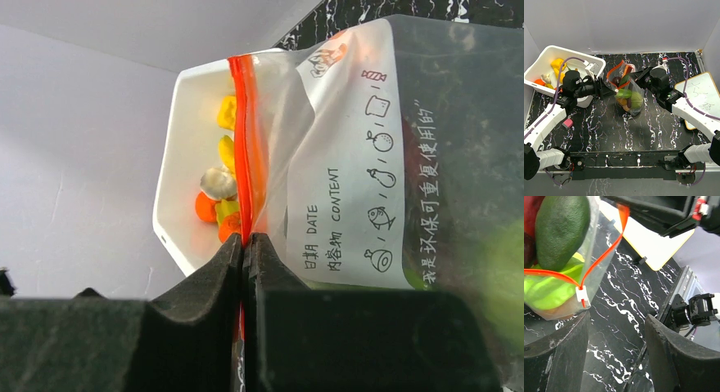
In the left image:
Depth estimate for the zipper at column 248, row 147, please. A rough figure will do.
That's 15 centimeters.
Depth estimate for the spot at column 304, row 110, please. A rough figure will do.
That's 16 centimeters.
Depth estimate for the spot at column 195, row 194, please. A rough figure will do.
That's 75 centimeters.
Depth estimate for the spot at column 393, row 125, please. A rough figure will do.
That's 17 centimeters.
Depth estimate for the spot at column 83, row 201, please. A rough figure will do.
That's 69 centimeters.
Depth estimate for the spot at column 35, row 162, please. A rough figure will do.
That's 66 centimeters.
